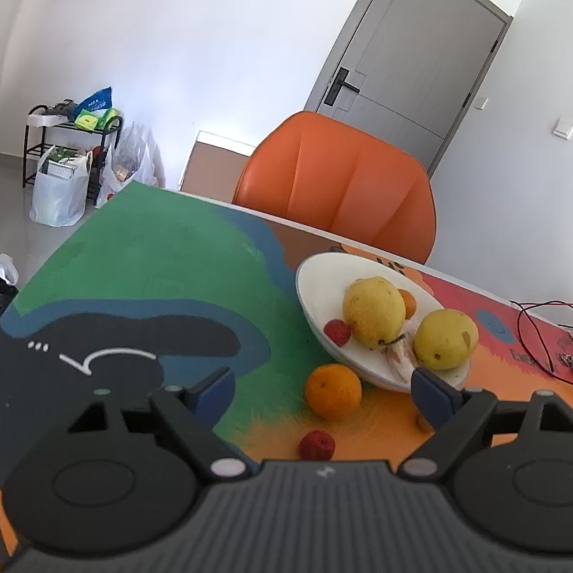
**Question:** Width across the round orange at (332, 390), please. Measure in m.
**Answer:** 0.041m

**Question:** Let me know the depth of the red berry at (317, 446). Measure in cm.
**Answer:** 19.5cm

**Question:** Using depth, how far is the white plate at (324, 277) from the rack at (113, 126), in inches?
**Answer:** 68.7in

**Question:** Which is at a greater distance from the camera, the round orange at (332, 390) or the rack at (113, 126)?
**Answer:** the rack

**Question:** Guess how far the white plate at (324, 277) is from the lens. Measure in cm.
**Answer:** 35.3cm

